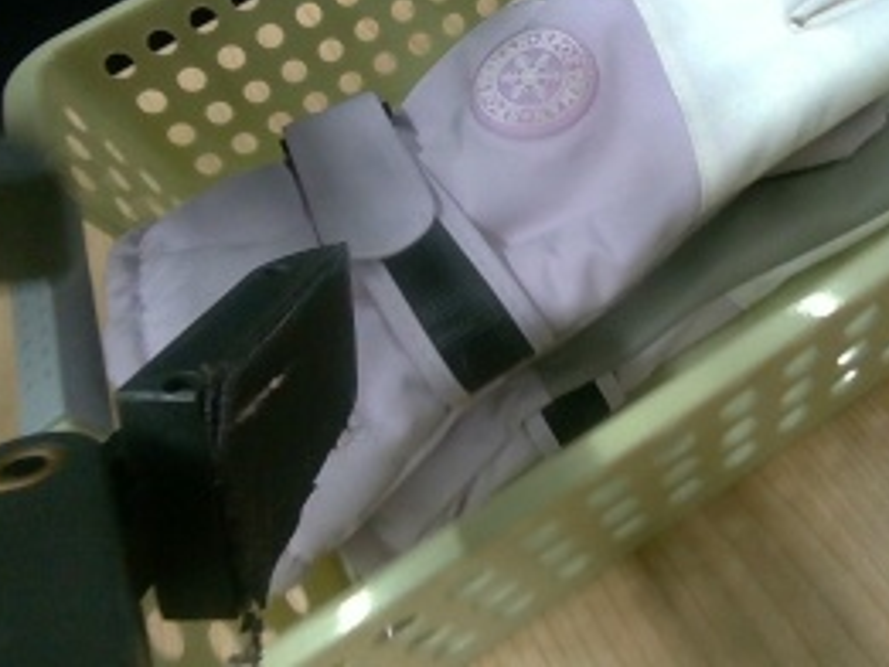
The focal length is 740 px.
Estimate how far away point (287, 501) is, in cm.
7.7
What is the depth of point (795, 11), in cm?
17.2
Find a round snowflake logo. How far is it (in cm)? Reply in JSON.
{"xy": [536, 83], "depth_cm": 17.5}
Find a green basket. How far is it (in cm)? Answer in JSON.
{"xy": [304, 18], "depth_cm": 25.5}
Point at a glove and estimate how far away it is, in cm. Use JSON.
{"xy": [747, 18], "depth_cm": 17.3}
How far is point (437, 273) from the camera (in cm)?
15.3
